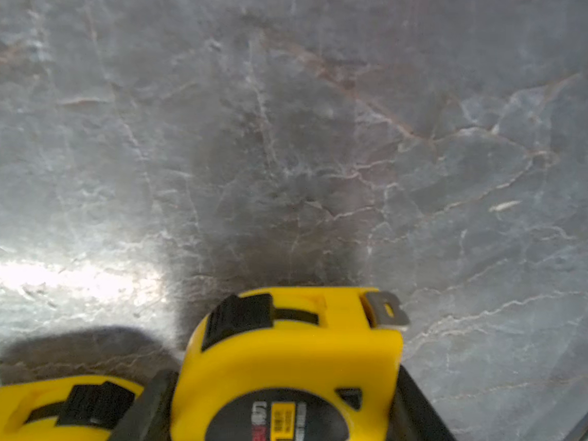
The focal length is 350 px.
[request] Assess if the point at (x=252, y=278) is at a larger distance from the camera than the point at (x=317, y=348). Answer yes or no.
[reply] yes
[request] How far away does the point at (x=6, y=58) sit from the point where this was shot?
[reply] 2.8 in
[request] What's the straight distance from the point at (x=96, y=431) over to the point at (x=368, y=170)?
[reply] 4.0 in
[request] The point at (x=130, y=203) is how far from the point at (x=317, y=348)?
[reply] 2.3 in
